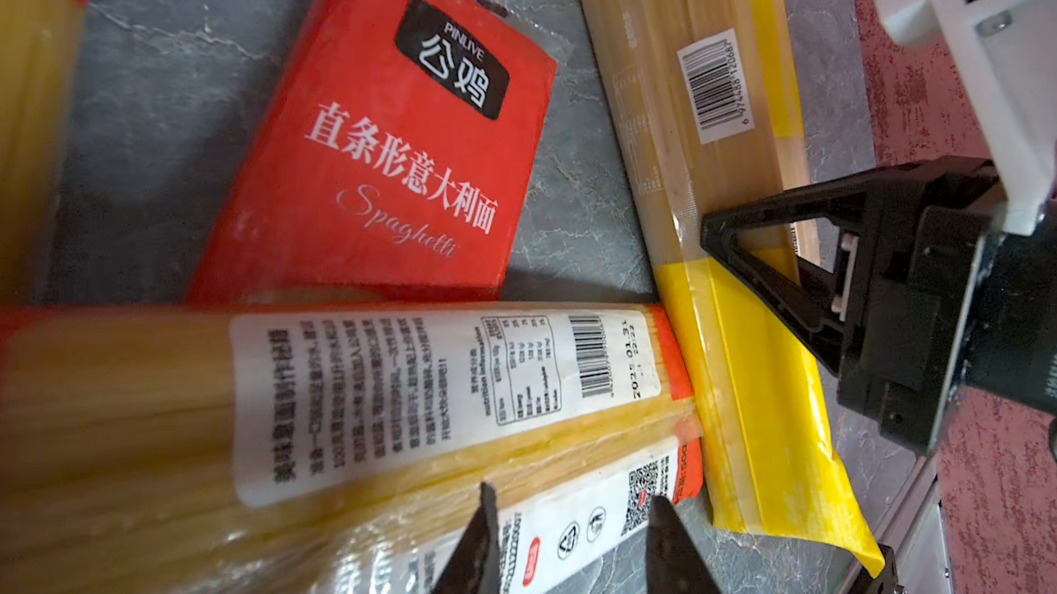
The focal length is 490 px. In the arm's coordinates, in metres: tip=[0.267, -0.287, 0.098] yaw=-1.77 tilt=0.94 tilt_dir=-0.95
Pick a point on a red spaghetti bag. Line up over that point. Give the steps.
Red spaghetti bag: pixel (410, 388)
Where the gripper would land: (457, 485)
Gap right in the picture ≈ -0.013 m
Gap up in the picture ≈ 0.023 m
Picture right, in the arm's axes = (cos(yaw), sin(yaw)) = (cos(-1.77), sin(-1.77)) = (-0.198, -0.980)
Picture up, in the arm's axes = (-sin(yaw), cos(yaw)) = (0.980, -0.198)
Move = gap right · picture right + gap up · picture up = -0.013 · (-0.198, -0.980) + 0.023 · (0.980, -0.198) = (0.025, 0.008) m
Target = tip + move = (0.267, -0.287) + (0.025, 0.008) = (0.292, -0.279) m
Distance to move = √(0.025² + 0.008²) = 0.026 m
Lined up before the move (within 0.02 m)? 0.026 ≥ 0.02, so no
